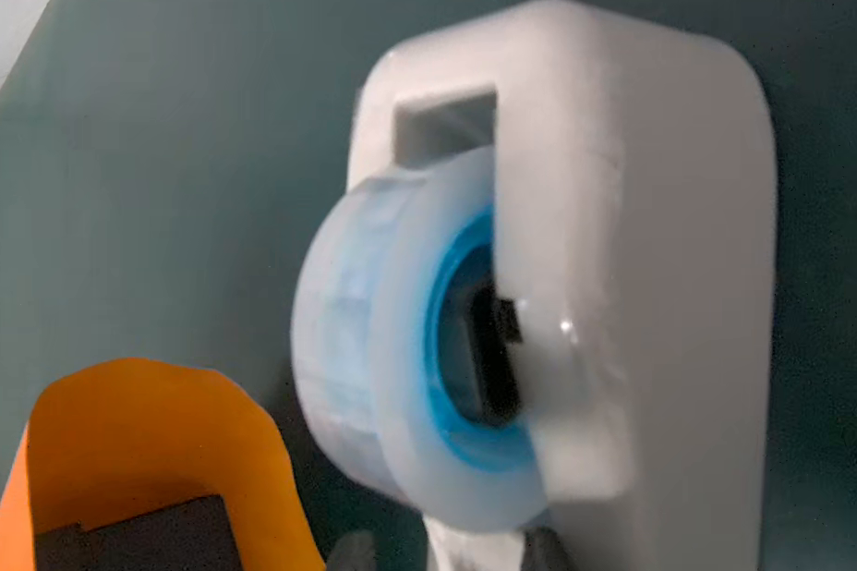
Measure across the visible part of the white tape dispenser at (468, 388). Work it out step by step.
True size ~ 7.5 cm
Edges: (295, 380), (766, 402)
Size in pixels = sqrt((766 - 295)**2 + (402 - 380)**2) = 472 px
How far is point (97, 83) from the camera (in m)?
0.401
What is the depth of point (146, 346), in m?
0.324
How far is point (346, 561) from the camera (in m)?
0.087
